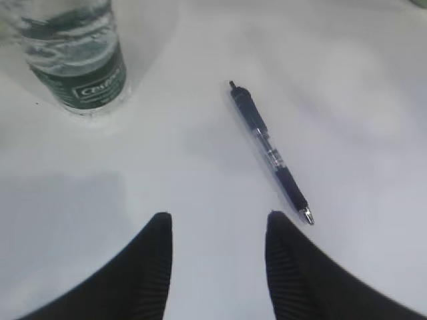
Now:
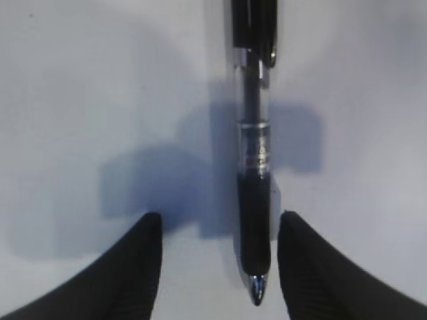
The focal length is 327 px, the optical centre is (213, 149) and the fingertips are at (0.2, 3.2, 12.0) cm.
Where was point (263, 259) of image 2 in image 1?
[302, 200]
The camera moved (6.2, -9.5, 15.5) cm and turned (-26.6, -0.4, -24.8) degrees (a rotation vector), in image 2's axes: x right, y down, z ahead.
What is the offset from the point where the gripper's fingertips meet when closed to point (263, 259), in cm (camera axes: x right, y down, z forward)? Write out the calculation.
In image 1: (302, 200)
Lens distortion: small
With the camera's turn undone = (302, 200) rotated by (26.6, 0.4, 24.8) degrees = (308, 84)
Parallax in y = 84 - 259 = -175 px
Pixels from centre = 84 - 149 = -65 px
Depth = (focal length × move down - pixels from centre × move ahead) / parallax = (327 × (-9.5) - (-65) × 15.5) / (-175) = (-3106.5 - (-1007.5)) / (-175) = -2099 / (-175) = 12.0 cm
Right of the camera = (x - centre x) × depth / focal length = (263 - 213) × 12.0 / 327 = 1.8 cm
Down from the camera = (y - centre y) × depth / focal length = (259 - 149) × 12.0 / 327 = 4.0 cm
From the fingertips = (right, down, depth) - fingertips = (1.8, 4.0, 12.0) - (0.2, 3.2, 12.0) = (1.6, 0.8, 0.0) cm
Between the fingers? yes
